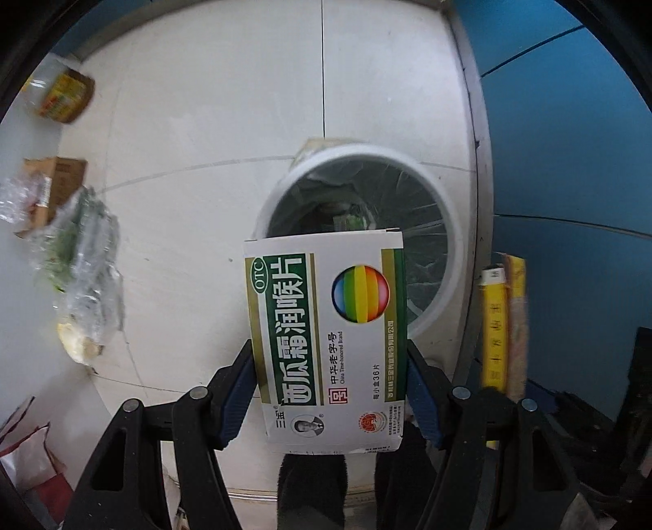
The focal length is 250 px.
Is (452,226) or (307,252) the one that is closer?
(307,252)

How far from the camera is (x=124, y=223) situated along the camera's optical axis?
18.06 inches

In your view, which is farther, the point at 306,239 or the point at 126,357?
the point at 126,357

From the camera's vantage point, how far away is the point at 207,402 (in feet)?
0.220

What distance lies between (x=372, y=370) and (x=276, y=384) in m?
0.042

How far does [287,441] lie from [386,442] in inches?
1.93

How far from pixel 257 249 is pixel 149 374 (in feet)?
2.397

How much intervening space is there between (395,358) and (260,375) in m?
0.058

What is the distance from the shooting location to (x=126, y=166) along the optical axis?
1.398 ft

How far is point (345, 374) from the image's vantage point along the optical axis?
0.097 meters

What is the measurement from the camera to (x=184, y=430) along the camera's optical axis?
0.171 ft

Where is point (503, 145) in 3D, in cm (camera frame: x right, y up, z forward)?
(38.2, 28.2, 37.5)

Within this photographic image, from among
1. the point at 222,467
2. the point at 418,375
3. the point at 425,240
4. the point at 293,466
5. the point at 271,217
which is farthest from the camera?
the point at 222,467

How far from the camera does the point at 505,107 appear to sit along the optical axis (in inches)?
13.02

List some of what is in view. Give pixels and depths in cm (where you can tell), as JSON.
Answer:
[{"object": "oil bottle", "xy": [65, 98]}, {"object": "white round trash bin", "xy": [448, 261], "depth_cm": 30.5}, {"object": "small cardboard box", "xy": [57, 184]}]

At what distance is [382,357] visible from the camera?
0.314 feet

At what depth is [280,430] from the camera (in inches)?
4.08

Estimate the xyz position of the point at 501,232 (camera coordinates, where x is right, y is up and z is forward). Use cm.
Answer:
(38.3, 9.6, 43.9)
